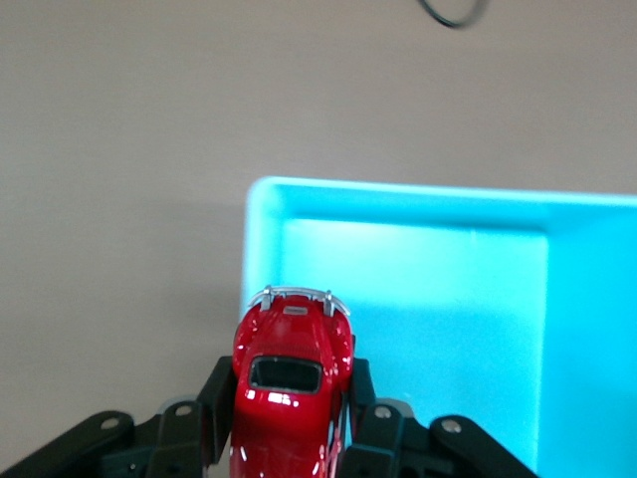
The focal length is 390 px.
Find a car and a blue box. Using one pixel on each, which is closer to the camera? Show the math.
Car: at (293, 349), depth ≈ 13.1 cm
Blue box: at (492, 299), depth ≈ 31.9 cm
Depths: 13.1 < 31.9
Answer: car
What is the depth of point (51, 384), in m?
0.324
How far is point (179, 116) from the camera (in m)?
0.331
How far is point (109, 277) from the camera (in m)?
0.327
